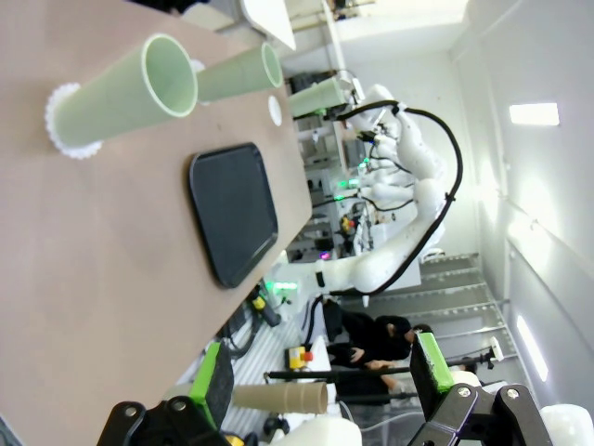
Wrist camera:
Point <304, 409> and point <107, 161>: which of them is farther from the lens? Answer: Point <304, 409>
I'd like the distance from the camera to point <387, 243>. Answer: 42.9 in
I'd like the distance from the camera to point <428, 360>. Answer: 4.3 in
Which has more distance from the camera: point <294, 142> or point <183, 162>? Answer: Point <294, 142>
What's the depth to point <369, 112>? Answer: 45.1 in
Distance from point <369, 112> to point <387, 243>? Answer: 18.4 in
